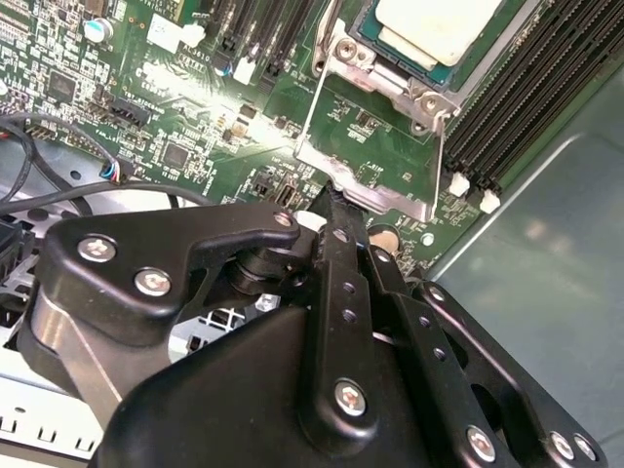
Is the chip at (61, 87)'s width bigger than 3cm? Nope
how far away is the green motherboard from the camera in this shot 19.2cm
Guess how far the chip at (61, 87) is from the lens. 17.9cm
